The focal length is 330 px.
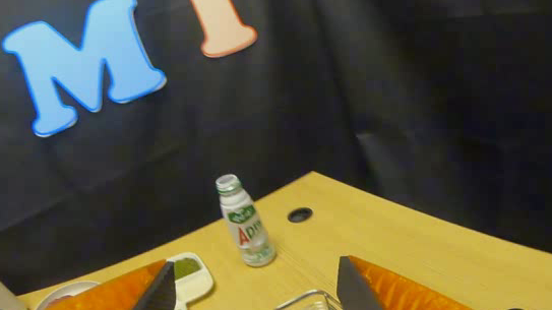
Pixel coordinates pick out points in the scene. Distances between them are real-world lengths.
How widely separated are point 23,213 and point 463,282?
2.873 feet

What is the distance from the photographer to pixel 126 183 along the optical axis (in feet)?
2.45

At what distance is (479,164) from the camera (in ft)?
2.45

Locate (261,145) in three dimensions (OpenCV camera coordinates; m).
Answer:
(-0.039, -0.029, 0.922)

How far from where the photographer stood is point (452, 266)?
1.302ft

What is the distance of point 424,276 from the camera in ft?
1.33

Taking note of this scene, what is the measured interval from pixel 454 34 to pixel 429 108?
236mm

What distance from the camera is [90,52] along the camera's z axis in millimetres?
678

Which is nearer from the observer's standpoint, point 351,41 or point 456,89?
point 456,89

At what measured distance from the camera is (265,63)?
91.2 cm

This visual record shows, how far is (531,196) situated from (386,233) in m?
0.46

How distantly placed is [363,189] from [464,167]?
37.2 centimetres

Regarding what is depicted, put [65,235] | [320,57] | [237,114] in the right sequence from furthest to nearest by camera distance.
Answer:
[320,57] → [237,114] → [65,235]

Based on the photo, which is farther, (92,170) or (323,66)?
(323,66)

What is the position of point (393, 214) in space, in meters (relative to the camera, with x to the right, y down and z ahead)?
(0.216, 0.128, 0.577)

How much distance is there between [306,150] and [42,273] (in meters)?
0.84

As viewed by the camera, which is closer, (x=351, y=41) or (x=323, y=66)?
(x=351, y=41)

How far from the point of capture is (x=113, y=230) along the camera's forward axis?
0.73 meters

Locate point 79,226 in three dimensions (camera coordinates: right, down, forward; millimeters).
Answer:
(-468, 205, 687)

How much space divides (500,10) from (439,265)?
60.5cm

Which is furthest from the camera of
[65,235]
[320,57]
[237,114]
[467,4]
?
[320,57]

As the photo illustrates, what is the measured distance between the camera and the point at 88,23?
2.183 feet

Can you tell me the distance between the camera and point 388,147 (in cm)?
95.6
